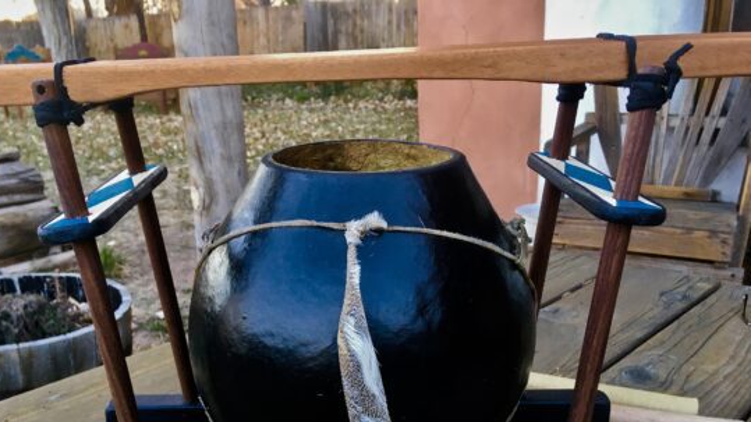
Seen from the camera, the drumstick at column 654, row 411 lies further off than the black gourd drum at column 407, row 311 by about 25.2 centimeters.
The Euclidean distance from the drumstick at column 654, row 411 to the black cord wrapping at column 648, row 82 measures 38.7 centimeters.
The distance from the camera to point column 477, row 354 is 87.7 centimeters.
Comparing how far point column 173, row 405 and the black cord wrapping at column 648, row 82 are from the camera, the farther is point column 173, row 405.
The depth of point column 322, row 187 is 88.5 centimeters.
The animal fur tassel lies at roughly 84.6 centimeters from the camera.
